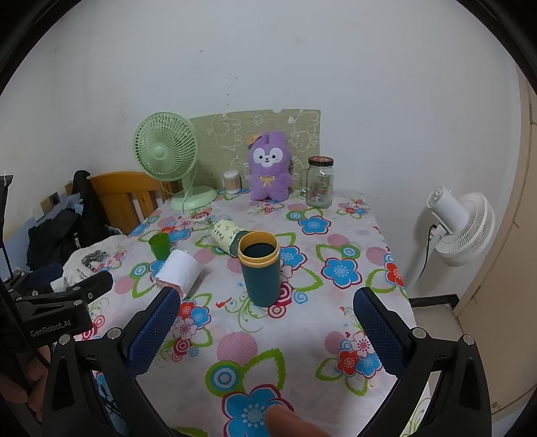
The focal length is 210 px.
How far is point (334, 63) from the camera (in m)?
0.470
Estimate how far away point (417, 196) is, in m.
0.645
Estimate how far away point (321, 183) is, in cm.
55.1
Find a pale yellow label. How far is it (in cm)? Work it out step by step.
Location: (224, 232)
Endpoints: (218, 245), (233, 222)
Size in the image = √((233 - 218)² + (245 - 222)²) = 27 px
True size ≈ 5.6 cm
Depth = focal length · true size / size in the image = 210 · 5.6 / 27 = 43.6 cm
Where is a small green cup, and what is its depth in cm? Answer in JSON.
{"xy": [161, 244], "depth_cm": 41.0}
